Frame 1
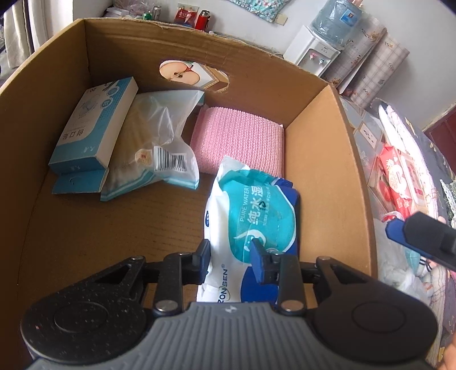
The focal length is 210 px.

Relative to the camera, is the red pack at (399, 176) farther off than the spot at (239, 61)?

Yes

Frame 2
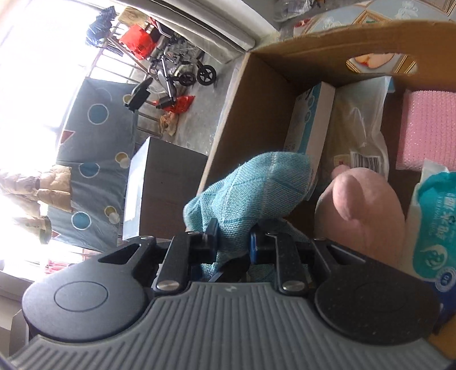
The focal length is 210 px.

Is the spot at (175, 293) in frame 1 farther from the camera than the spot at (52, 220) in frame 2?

No

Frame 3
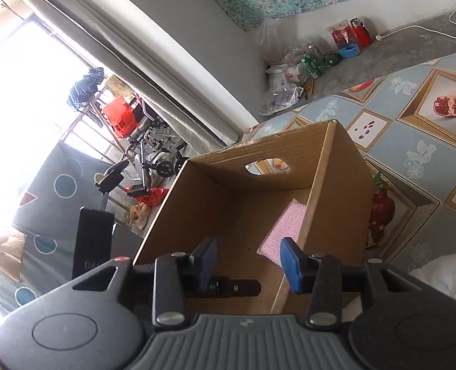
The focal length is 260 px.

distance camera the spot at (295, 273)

9.6 centimetres

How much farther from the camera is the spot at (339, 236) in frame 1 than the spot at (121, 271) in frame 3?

6.4 centimetres

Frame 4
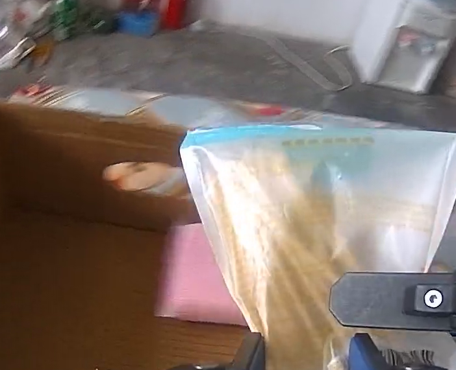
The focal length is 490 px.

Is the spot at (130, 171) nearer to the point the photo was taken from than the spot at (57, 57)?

Yes

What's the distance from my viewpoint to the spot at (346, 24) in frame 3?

128.4 centimetres

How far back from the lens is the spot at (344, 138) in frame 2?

21.8 centimetres

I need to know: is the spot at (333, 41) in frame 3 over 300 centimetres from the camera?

No

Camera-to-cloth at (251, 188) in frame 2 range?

11.1 centimetres

